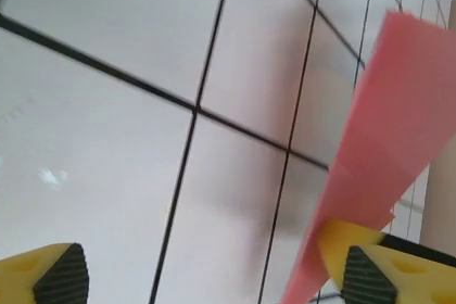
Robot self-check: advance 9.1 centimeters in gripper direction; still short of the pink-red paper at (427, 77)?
yes

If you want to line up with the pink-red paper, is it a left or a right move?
Confirmed: right.

